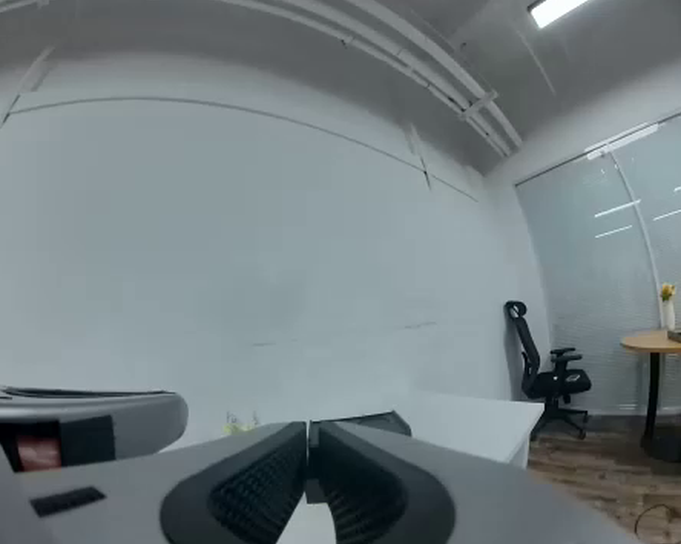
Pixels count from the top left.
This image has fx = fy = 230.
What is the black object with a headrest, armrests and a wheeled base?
An office chair
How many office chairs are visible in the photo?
One
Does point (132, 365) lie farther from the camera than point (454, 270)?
No.
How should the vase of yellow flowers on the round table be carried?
Upright, gripped gently
